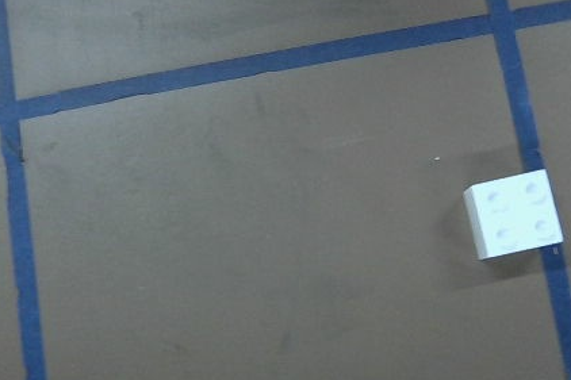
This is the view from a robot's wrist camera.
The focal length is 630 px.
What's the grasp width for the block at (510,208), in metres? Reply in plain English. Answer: The estimated width of the block at (510,208) is 0.035 metres.
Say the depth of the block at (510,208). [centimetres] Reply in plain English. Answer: In camera coordinates, the block at (510,208) has a depth of 26.7 centimetres.
